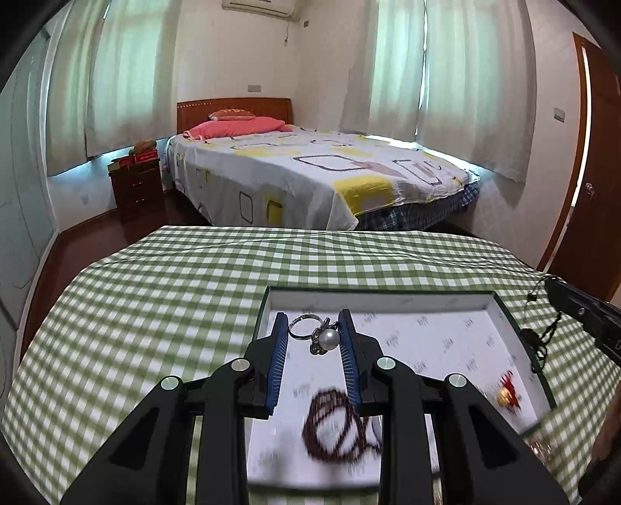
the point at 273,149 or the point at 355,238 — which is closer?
the point at 355,238

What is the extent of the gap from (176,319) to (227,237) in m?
0.254

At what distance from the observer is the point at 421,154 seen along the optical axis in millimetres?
1349

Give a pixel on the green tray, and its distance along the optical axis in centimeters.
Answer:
(261, 317), 24.3 centimeters

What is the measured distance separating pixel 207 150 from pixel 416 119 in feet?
5.031

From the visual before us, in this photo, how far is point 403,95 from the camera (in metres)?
1.428

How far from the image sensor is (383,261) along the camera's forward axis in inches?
15.02

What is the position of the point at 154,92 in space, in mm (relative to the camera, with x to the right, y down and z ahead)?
(-1421, -1489, 1359)

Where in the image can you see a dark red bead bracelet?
[336, 429]

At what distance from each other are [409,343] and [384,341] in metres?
0.032

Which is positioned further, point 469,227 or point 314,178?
point 469,227

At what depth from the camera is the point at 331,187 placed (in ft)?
1.728

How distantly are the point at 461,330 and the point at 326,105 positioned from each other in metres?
2.516

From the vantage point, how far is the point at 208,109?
184.7 centimetres

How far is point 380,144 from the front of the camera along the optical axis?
1.495 meters

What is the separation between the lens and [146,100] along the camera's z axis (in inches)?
53.16

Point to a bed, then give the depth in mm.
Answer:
[311, 175], 575 mm

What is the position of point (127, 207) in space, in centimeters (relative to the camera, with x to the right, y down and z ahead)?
(-154.3, -43.3, 149.7)

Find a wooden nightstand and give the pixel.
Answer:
(136, 187)

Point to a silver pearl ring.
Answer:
[321, 337]

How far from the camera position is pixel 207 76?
169.2cm

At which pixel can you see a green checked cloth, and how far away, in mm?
(155, 307), 272 mm

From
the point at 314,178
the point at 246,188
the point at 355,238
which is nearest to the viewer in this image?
the point at 355,238
